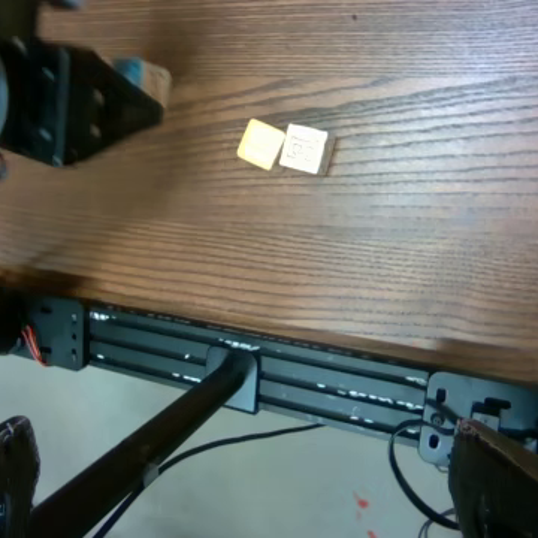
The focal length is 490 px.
[INFO] width of the yellow block @ (263, 139) in scene (m): 0.029
